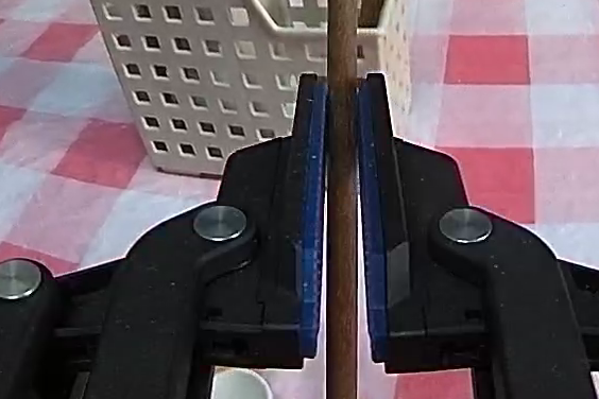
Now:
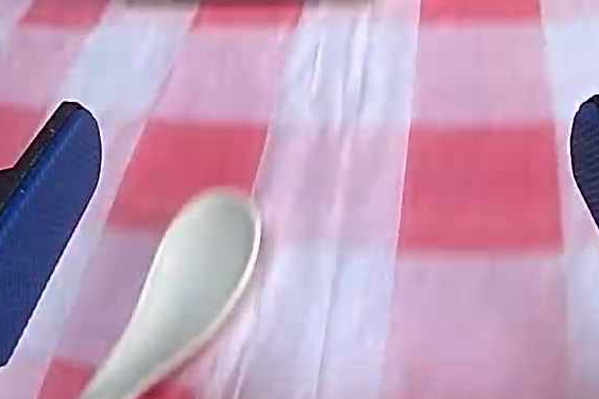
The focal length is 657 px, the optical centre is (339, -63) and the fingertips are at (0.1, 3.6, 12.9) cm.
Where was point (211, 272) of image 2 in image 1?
out of view
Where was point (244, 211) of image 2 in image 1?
[260, 384]
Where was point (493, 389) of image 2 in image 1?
out of view
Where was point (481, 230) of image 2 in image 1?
out of view
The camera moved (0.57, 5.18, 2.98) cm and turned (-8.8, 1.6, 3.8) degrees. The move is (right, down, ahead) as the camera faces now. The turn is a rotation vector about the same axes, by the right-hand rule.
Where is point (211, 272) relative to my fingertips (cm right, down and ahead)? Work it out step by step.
Match in image 1: out of view, so can't triangulate
Depth ≈ 19.3 cm
Right of the camera ≈ -4.2 cm
Down from the camera ≈ 11.0 cm
From the fingertips = (right, down, depth) - fingertips = (-4.2, 11.0, 19.3) - (0.1, 3.6, 12.9) = (-4.3, 7.4, 6.4) cm
Between the fingers? no
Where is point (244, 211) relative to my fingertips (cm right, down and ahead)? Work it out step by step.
Match in image 1: (260, 384)
Lens distortion: too large to triangulate
Depth ≈ 20.5 cm
Right of the camera ≈ -3.2 cm
Down from the camera ≈ 9.2 cm
From the fingertips = (right, down, depth) - fingertips = (-3.2, 9.2, 20.5) - (0.1, 3.6, 12.9) = (-3.3, 5.6, 7.6) cm
Between the fingers? no
